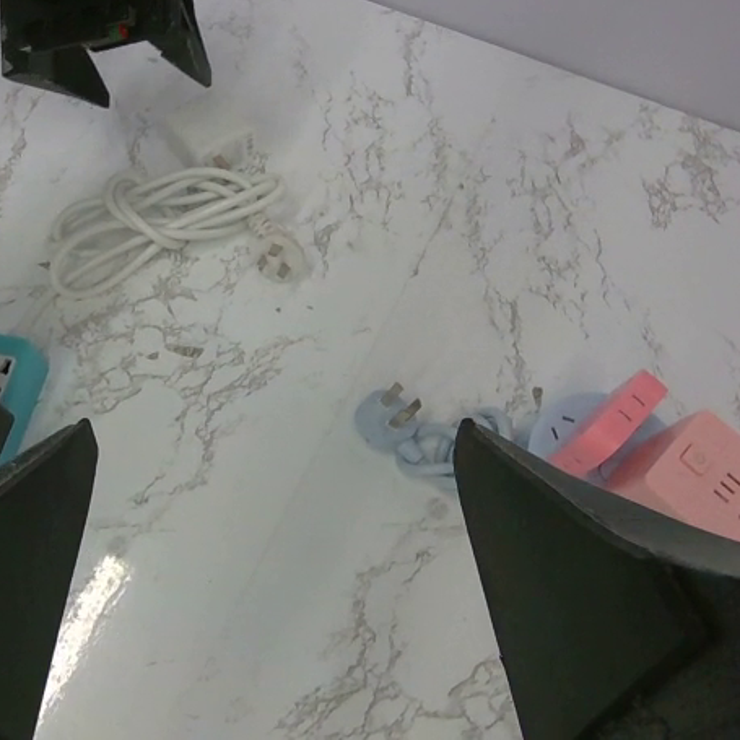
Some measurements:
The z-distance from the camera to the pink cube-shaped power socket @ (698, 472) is 0.309 metres.
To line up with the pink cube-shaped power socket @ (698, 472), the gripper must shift right.
